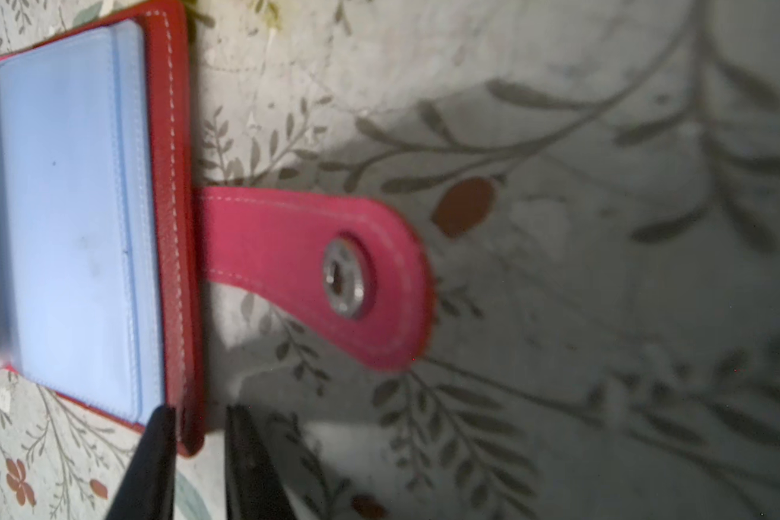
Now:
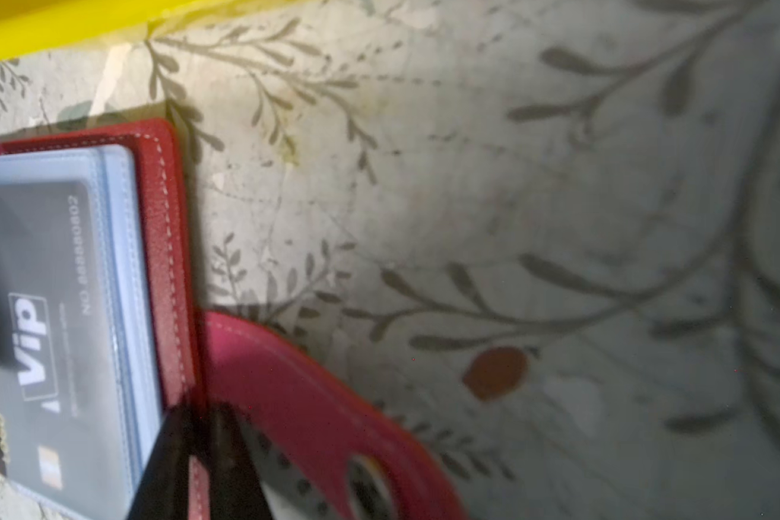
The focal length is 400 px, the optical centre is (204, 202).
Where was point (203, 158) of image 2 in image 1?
[197, 37]
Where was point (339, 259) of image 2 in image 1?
[317, 114]
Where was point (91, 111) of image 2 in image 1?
[102, 11]
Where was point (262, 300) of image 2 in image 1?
[247, 167]
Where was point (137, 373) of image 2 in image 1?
[129, 240]
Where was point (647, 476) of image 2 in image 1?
[613, 293]
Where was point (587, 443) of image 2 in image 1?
[553, 267]
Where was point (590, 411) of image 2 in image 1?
[556, 233]
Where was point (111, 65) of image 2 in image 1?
out of view
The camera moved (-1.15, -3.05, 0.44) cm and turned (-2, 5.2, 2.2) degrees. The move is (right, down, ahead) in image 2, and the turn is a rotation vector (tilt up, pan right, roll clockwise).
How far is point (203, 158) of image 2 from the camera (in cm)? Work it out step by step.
Same point in image 1: (197, 37)
Lens distortion: small, but non-square pixels can throw off triangulation
Estimated depth: about 8.9 cm
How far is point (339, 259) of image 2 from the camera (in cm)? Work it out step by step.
Same point in image 1: (317, 114)
Lens distortion: small
With the camera's turn undone = (317, 114) rotated by (2, -5.2, -2.2) degrees = (276, 98)
Parallax in y = 98 - 259 = -161 px
Pixels from centre = 98 - 202 = -104 px
Depth = (focal length * move down - pixels from centre * move ahead) / parallax = (400 * (-3.05) - (-104) * 0.44) / (-161) = (-1220 - (-45.76)) / (-161) = -1174.24 / (-161) = 7.3 cm
